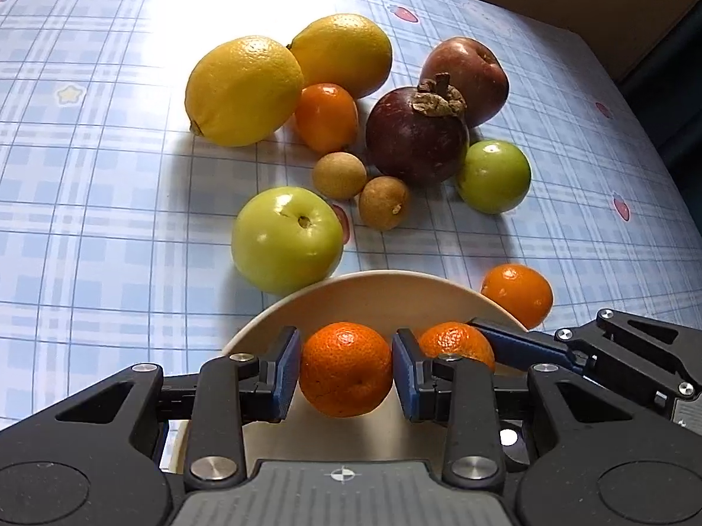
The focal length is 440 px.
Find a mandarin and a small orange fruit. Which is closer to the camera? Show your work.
Mandarin: at (345, 368), depth ~ 12.6 cm
Small orange fruit: at (327, 117), depth ~ 22.5 cm
Comparison: 12.6 < 22.5
Closer: mandarin
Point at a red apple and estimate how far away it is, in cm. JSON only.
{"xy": [466, 81], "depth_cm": 26.0}
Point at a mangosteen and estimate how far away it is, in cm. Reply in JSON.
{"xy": [418, 135], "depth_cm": 21.8}
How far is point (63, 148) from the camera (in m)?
0.190
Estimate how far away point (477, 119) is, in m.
0.277
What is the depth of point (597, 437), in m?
0.061
